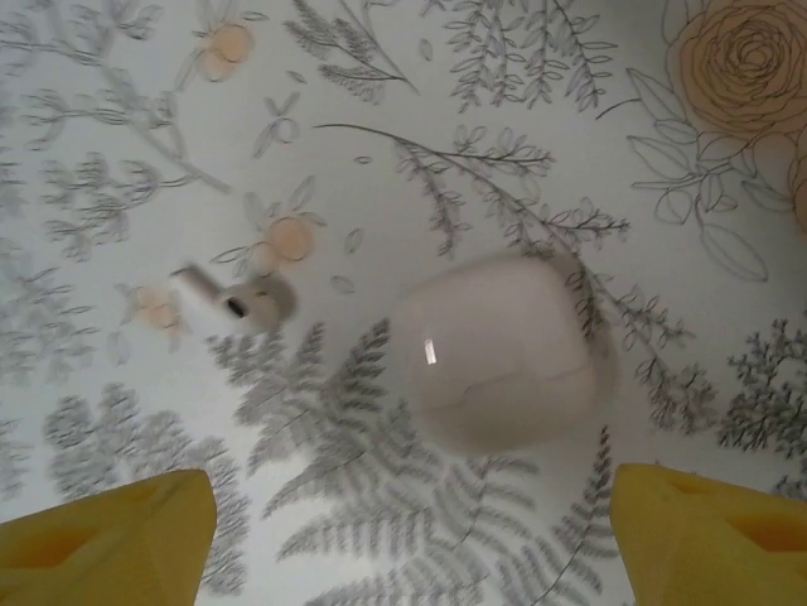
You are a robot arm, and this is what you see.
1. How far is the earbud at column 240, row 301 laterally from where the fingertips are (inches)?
Close to 1.7 inches to the left.
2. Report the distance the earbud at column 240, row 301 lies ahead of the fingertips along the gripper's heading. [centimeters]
Something like 4.4 centimeters.
